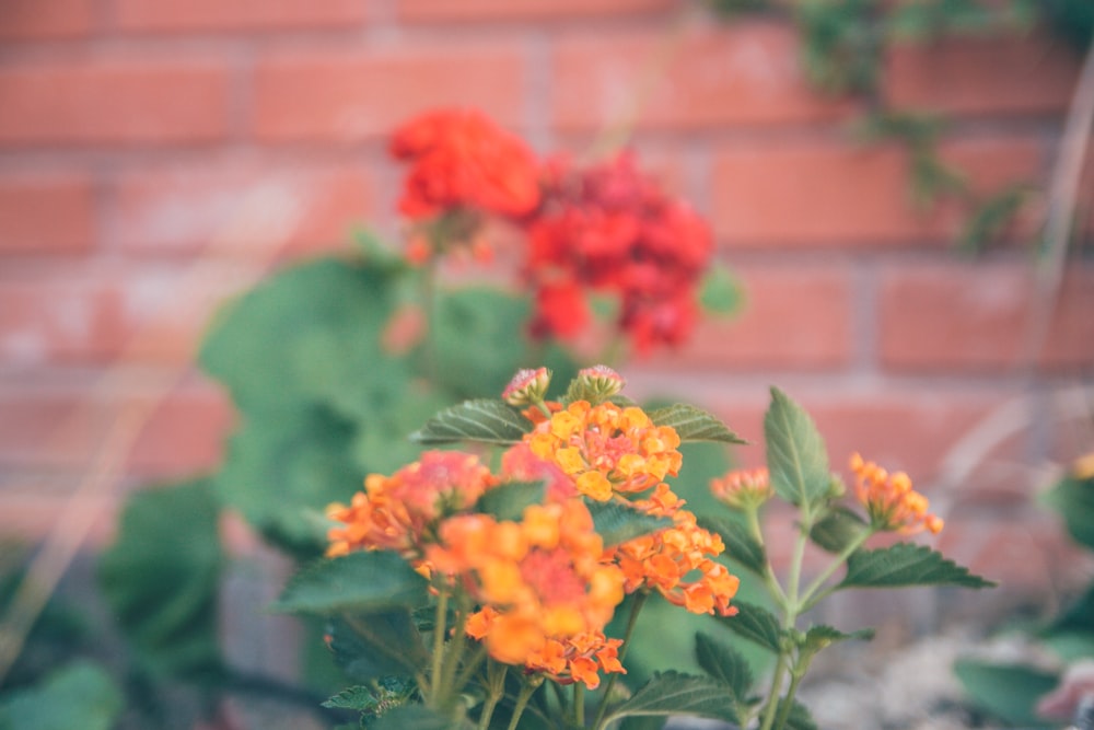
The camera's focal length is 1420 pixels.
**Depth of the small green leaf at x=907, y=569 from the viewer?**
Around 15.0 in.

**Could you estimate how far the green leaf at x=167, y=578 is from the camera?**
Around 27.0 in.

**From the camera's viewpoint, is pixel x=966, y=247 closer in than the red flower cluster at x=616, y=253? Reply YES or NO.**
NO.

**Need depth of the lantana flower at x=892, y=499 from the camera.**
Around 15.3 in.

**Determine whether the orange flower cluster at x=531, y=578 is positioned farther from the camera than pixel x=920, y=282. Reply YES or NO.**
NO.

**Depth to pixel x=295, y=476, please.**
Around 24.1 in.

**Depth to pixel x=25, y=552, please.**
Around 31.5 in.

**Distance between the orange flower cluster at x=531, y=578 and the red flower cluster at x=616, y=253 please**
Around 10.4 in.

